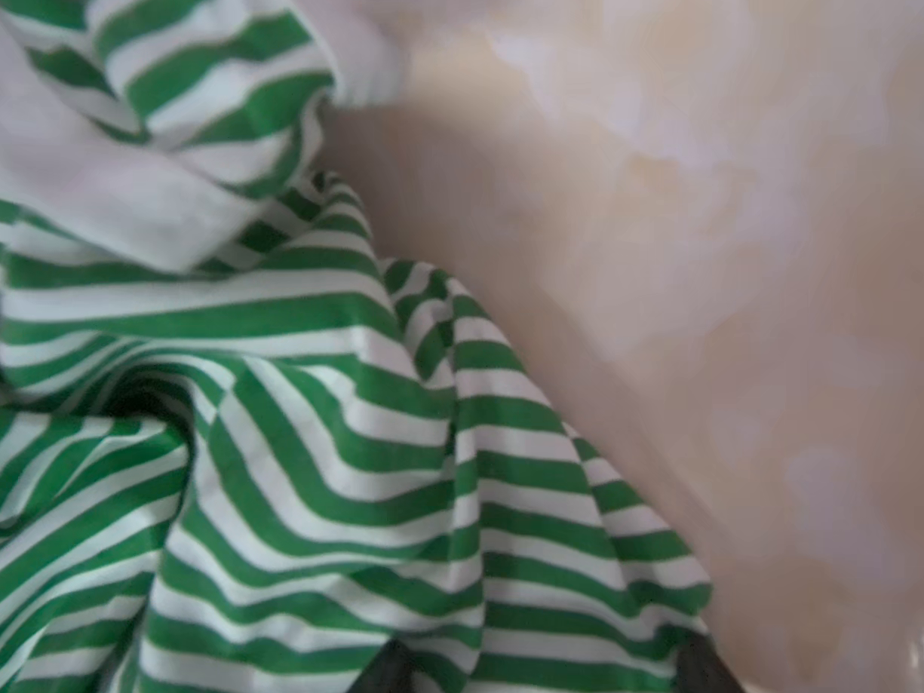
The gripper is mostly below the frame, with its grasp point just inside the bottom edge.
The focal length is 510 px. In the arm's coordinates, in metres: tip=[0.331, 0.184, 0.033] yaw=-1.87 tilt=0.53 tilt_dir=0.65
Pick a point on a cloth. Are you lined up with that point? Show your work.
Cloth: pixel (244, 462)
Going straight down, the gripper lands at: (535, 661)
Error right in the image: about -0.048 m
Error up in the image: about 0.037 m
Image right, in the arm's axes = (cos(yaw), sin(yaw)) = (cos(-1.87), sin(-1.87)) = (-0.295, -0.956)
Image up, in the arm's axes = (-sin(yaw), cos(yaw)) = (0.956, -0.295)
Move = error right * image right + error up * image up = -0.048 * (-0.295, -0.956) + 0.037 * (0.956, -0.295) = (0.050, 0.035) m
Target = tip + move = (0.331, 0.184) + (0.050, 0.035) = (0.381, 0.219) m
Length of the move = sqrt(0.050^2 + 0.035^2) = 0.061 m
Lined up (within 0.02 m)? 0.061 >= 0.02, so no
